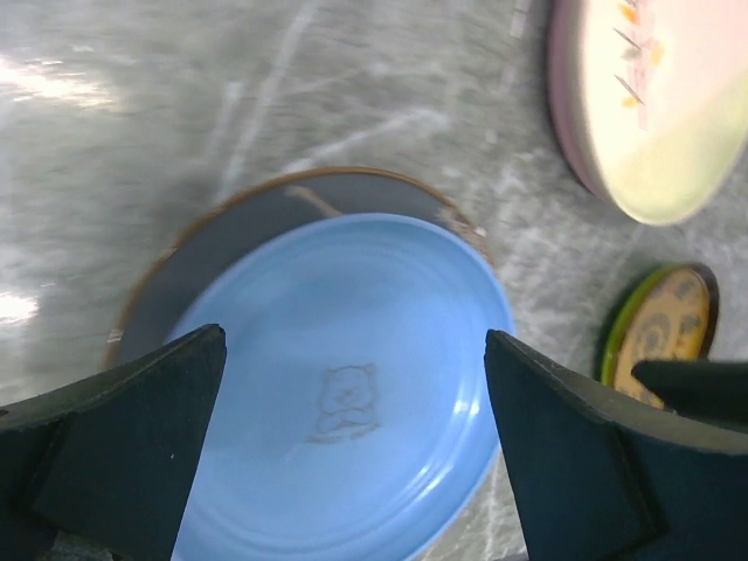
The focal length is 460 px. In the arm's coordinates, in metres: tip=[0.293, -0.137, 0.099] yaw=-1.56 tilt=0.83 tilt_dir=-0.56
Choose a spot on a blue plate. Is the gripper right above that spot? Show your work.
Blue plate: pixel (352, 441)
Spot straight below the gripper: (282, 294)
Offset right in the picture ≈ 0.039 m
Offset up in the picture ≈ -0.087 m
Picture right, in the arm's axes = (cos(yaw), sin(yaw)) = (cos(-1.56), sin(-1.56)) = (0.011, -1.000)
Picture up, in the arm's axes = (-sin(yaw), cos(yaw)) = (1.000, 0.011)
Move = offset right · picture right + offset up · picture up = 0.039 · (0.011, -1.000) + (-0.087) · (1.000, 0.011) = (-0.087, -0.040) m
Target = tip + move = (0.293, -0.137) + (-0.087, -0.040) = (0.206, -0.177) m
Distance to move = √((-0.087)² + (-0.040)²) = 0.096 m
Lined up (within 0.02 m)? 0.096 ≥ 0.02, so no
